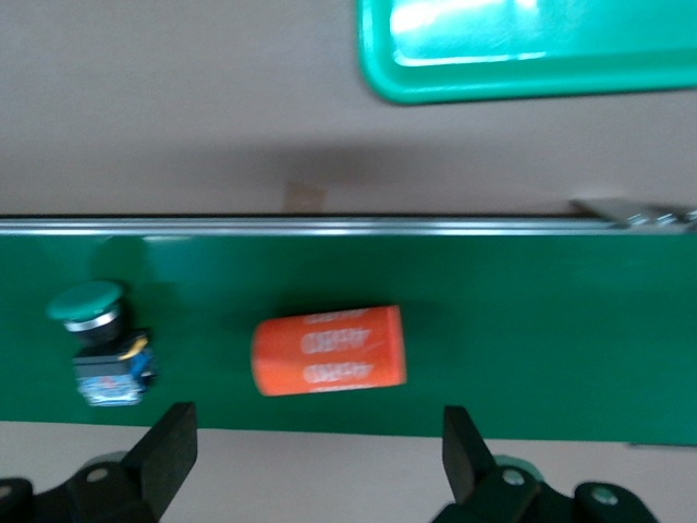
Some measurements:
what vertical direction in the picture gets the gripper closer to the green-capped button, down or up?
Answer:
up
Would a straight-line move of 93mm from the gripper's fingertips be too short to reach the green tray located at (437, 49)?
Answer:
yes
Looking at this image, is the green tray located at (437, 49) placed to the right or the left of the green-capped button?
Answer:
right
